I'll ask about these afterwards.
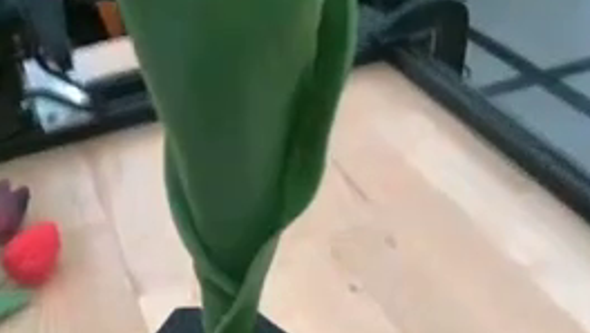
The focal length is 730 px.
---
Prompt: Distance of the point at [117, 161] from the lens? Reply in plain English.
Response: Roughly 59.1 cm from the viewpoint.

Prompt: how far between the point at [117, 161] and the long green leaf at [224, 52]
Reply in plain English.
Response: Best guess: 53.4 cm.

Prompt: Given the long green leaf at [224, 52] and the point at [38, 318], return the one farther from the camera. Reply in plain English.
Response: My answer is the point at [38, 318].

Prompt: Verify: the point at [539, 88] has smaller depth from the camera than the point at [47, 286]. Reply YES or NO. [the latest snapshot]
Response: NO

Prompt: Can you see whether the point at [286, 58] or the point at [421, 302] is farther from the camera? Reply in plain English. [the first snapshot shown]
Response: The point at [421, 302], by depth.

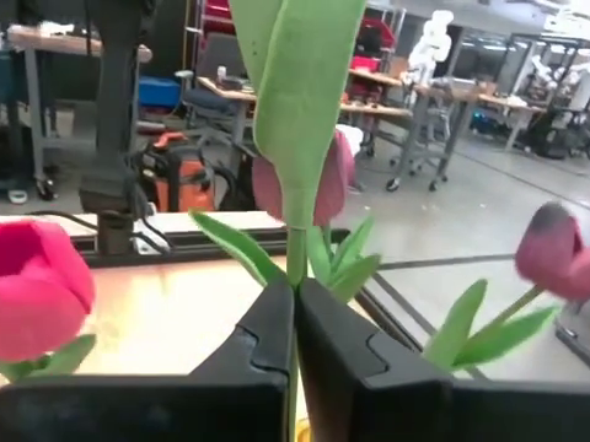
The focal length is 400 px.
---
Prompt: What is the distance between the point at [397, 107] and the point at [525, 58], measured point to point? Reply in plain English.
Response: Approximately 253.4 cm.

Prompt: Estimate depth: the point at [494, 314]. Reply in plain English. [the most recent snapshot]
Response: 228.7 cm.

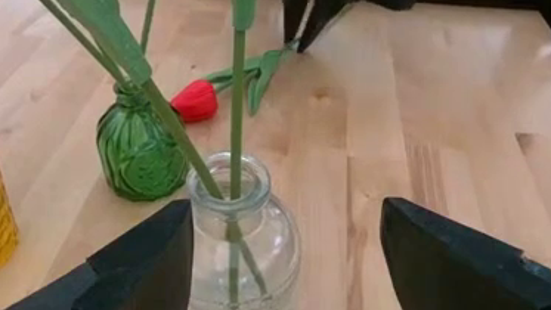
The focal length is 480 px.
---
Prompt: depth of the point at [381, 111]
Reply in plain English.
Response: Estimated at 44.1 cm.

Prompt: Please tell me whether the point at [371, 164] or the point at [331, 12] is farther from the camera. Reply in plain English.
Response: Probably the point at [331, 12].

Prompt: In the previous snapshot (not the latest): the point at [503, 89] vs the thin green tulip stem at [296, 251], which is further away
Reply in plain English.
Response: The point at [503, 89] is further away.

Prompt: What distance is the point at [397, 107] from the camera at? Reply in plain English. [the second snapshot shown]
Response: The depth is 373.1 cm.

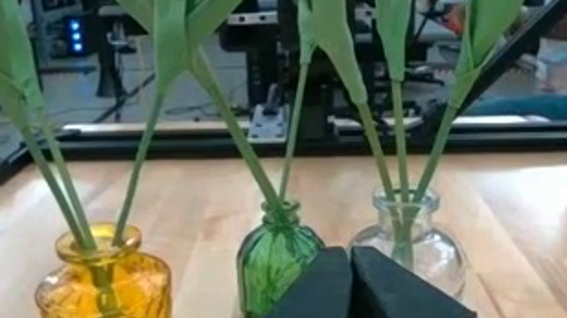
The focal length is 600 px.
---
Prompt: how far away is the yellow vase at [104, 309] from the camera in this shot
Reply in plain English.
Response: Close to 31.5 cm.

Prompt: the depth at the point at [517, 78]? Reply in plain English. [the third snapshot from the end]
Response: 519.2 cm, roughly.

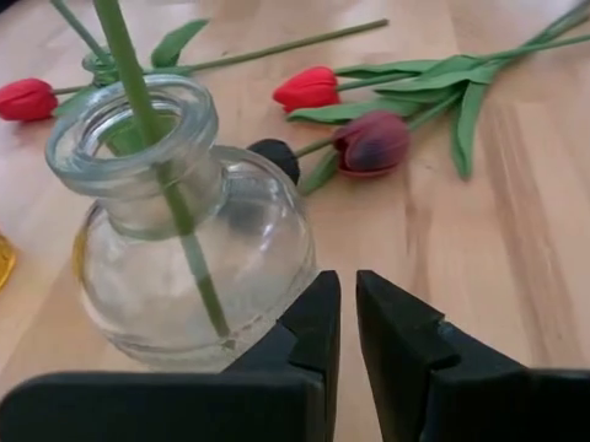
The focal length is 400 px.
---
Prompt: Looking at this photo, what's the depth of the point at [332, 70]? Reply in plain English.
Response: Approximately 29.3 cm.

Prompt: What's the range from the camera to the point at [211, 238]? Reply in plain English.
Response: I'd estimate 9.0 cm.

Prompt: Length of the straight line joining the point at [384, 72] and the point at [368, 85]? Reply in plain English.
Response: It's about 1.4 cm.

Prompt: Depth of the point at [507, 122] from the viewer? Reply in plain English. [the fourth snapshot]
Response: 82.5 cm or so.

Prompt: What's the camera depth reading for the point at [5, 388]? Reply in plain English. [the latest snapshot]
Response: About 18.2 cm.

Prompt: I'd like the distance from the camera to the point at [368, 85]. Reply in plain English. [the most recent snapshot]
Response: About 27.7 cm from the camera.

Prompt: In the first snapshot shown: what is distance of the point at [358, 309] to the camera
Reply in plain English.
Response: Roughly 45.5 cm.

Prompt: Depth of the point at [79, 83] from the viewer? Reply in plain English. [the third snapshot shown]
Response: 45.8 cm, roughly.

